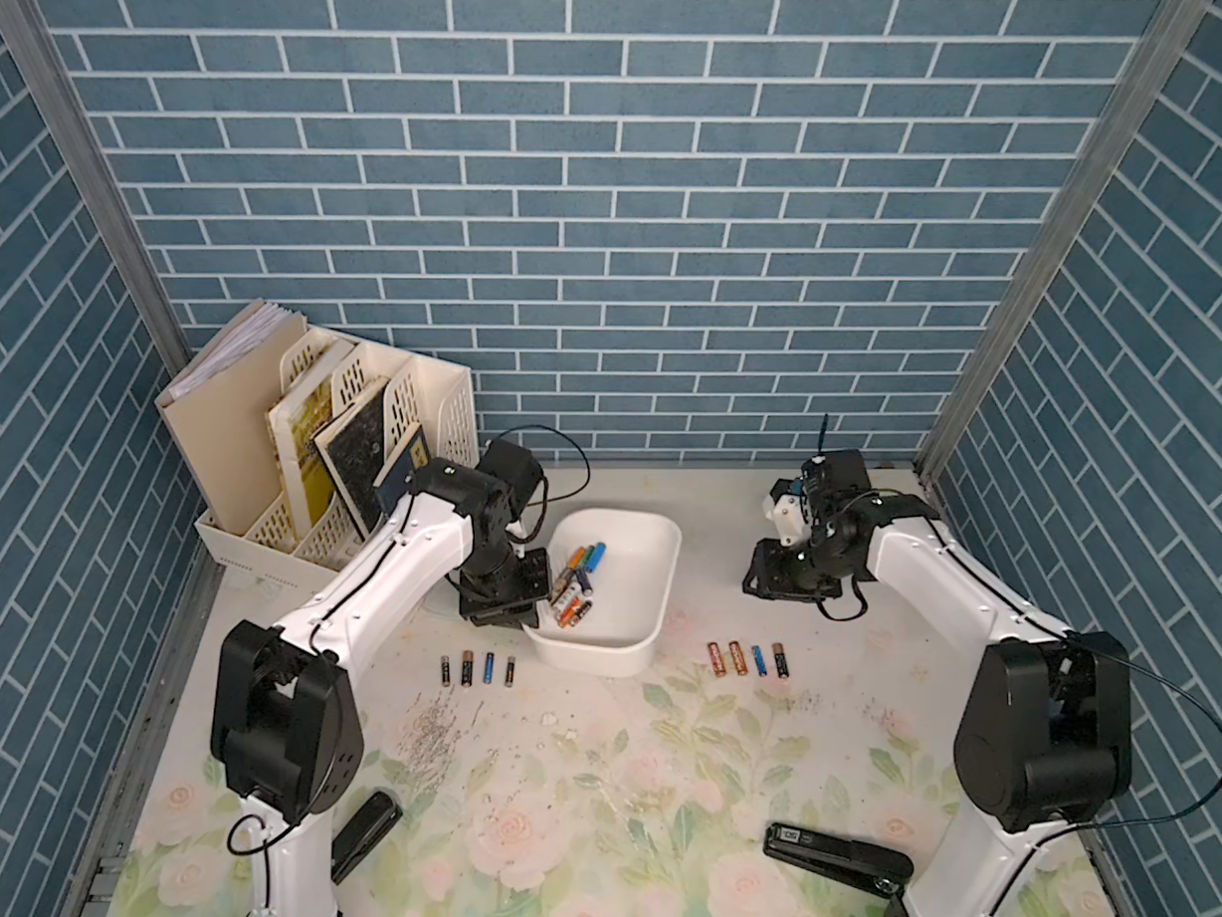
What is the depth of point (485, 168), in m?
0.89
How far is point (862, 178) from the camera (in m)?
0.91
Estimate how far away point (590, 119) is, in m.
0.85
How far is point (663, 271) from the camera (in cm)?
99.9
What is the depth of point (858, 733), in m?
0.95
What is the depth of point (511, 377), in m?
1.14
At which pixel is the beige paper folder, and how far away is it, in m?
(218, 407), 0.912 m
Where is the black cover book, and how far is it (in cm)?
(351, 447), 99.5 cm
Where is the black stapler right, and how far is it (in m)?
(884, 869), 0.794 m
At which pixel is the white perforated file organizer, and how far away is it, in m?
(304, 523), 1.056 m
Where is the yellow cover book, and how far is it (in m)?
(293, 423), 0.916 m
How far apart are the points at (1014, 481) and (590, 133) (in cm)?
76.0
